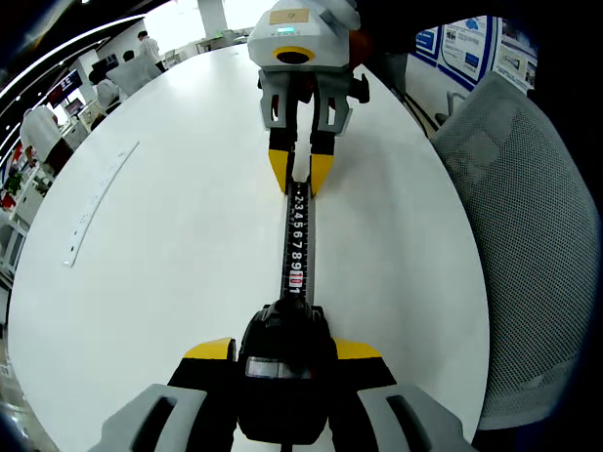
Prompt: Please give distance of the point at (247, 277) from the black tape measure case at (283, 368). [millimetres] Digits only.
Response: 113

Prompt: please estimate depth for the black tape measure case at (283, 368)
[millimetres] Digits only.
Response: 70

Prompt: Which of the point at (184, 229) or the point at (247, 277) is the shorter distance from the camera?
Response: point at (247, 277)

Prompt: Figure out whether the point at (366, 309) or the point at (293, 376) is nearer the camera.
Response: point at (293, 376)

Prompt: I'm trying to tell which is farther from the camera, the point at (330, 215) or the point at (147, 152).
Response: point at (147, 152)

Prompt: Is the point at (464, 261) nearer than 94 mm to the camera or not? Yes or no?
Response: No.

